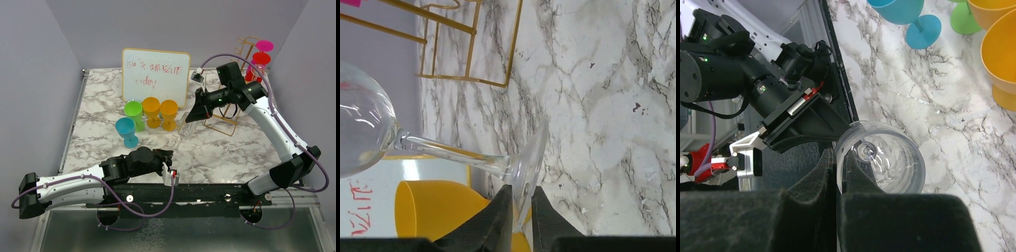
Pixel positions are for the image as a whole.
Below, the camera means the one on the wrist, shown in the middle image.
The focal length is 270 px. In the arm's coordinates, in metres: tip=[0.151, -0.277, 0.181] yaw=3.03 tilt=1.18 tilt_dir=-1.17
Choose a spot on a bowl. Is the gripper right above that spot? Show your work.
Bowl: pixel (346, 127)
Going straight down, the gripper lands at: (662, 185)
Error right in the picture ≈ -0.067 m
Error up in the picture ≈ 0.037 m
Picture right, in the arm's axes = (cos(yaw), sin(yaw)) = (cos(3.03), sin(3.03)) = (-0.994, 0.111)
Picture up, in the arm's axes = (-sin(yaw), cos(yaw)) = (-0.111, -0.994)
Move = error right × picture right + error up × picture up = -0.067 × (-0.994, 0.111) + 0.037 × (-0.111, -0.994) = (0.062, -0.044) m
New position = tip + move = (0.151, -0.277) + (0.062, -0.044) = (0.213, -0.321) m
Length of the move = √(0.062² + (-0.044)²) = 0.076 m
Lined up (within 0.02 m)? 0.076 ≥ 0.02, so no
